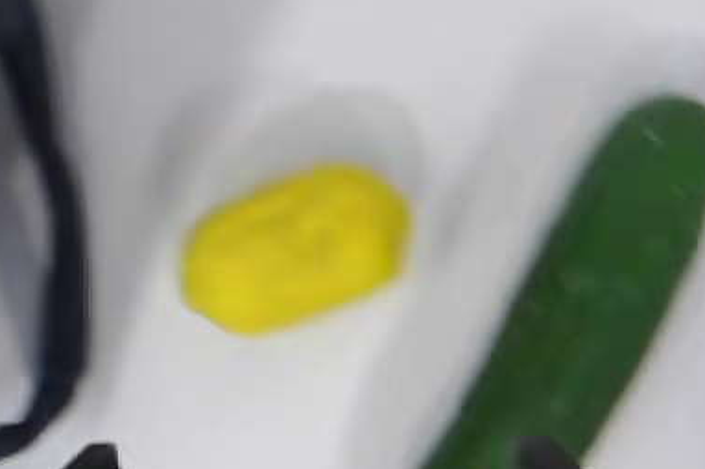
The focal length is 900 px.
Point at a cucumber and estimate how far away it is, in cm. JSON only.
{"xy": [585, 314], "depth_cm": 24.2}
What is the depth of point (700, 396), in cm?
26.0
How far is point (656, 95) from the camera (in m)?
0.264
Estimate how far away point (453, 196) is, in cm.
28.5
